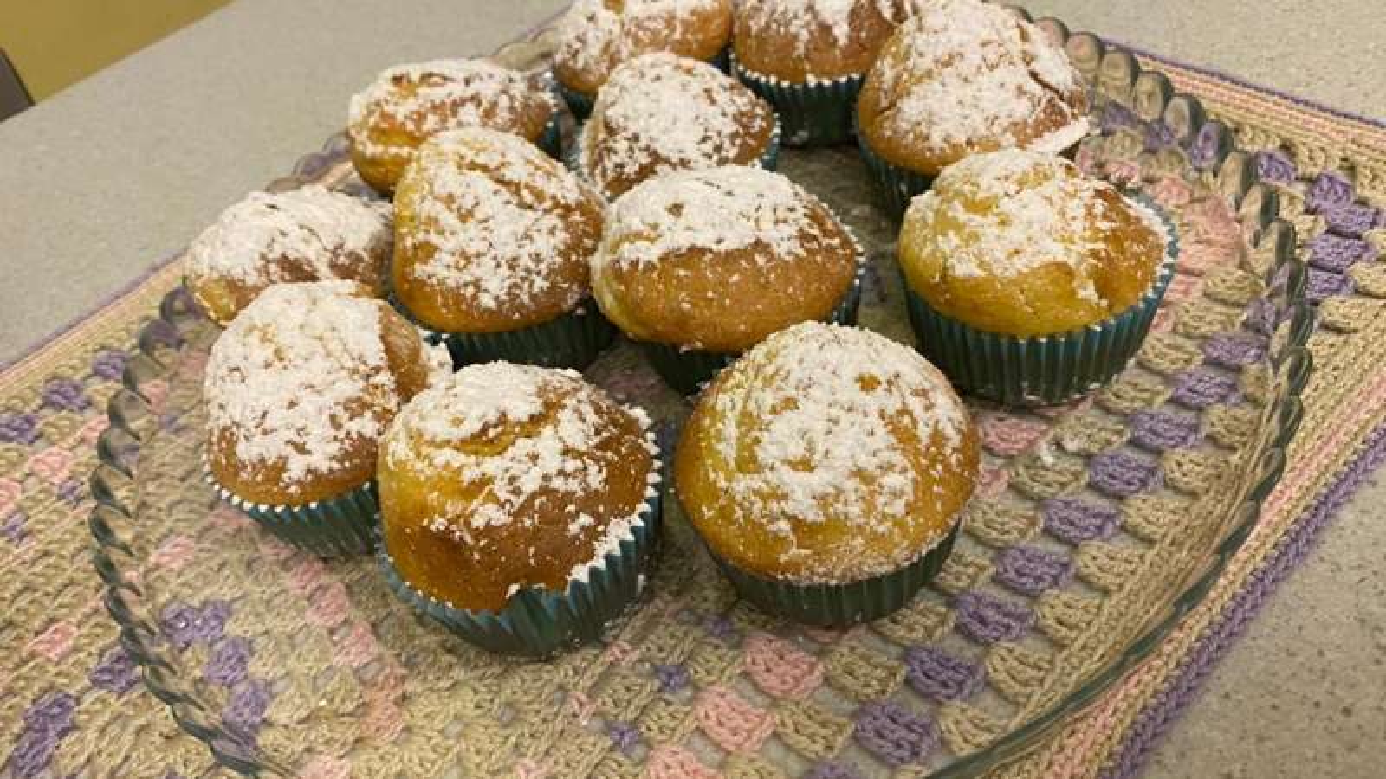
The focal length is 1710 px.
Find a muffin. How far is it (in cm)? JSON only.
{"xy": [827, 471], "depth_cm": 39.7}
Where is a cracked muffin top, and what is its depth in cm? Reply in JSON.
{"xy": [1028, 246], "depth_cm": 43.8}
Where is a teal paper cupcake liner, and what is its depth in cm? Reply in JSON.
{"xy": [548, 606], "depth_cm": 40.8}
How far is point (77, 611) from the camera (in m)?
0.47
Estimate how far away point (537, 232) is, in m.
0.48
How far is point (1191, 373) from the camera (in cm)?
44.2
